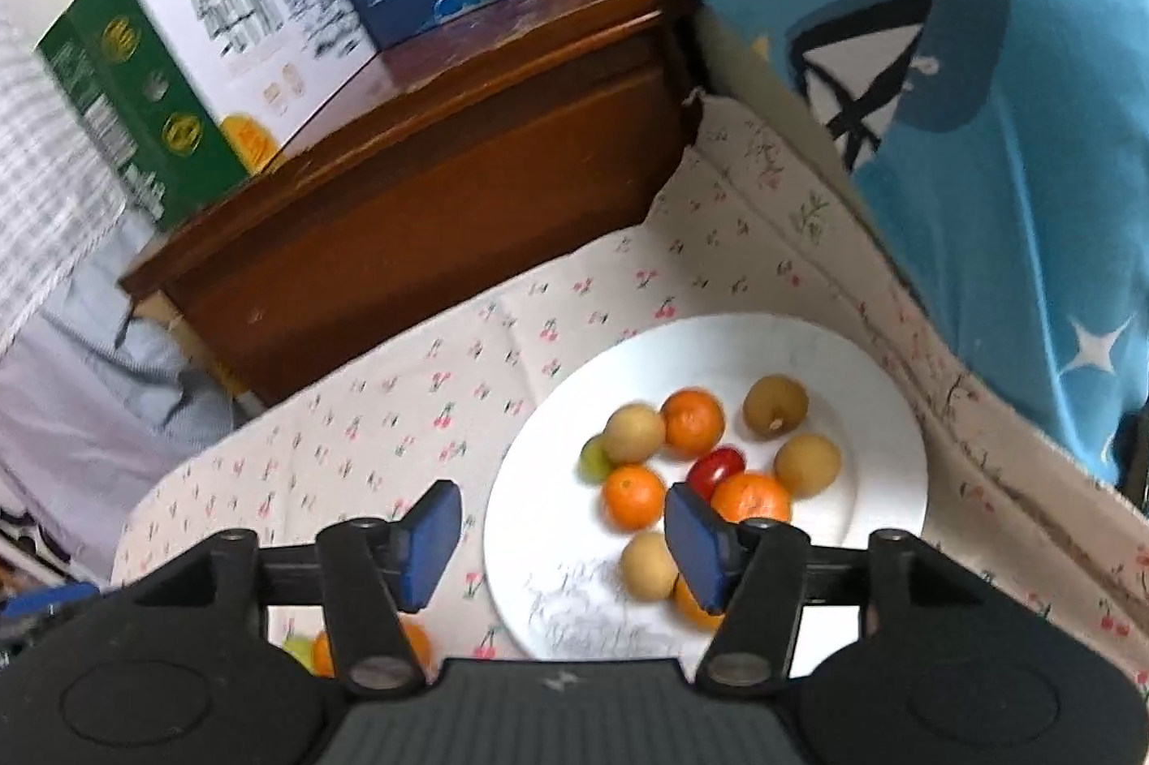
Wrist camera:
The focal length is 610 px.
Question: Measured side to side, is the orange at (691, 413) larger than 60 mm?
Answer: no

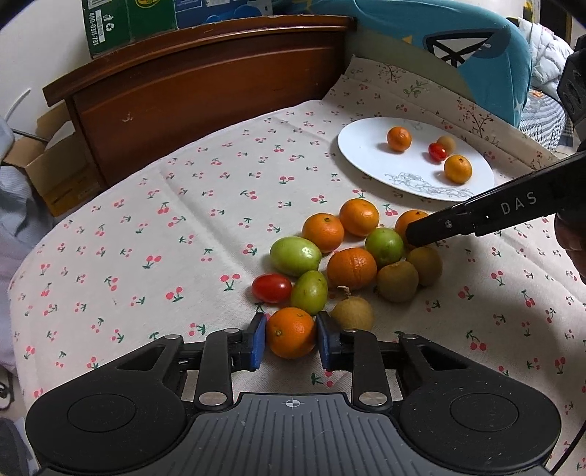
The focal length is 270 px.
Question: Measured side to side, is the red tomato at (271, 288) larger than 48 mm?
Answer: no

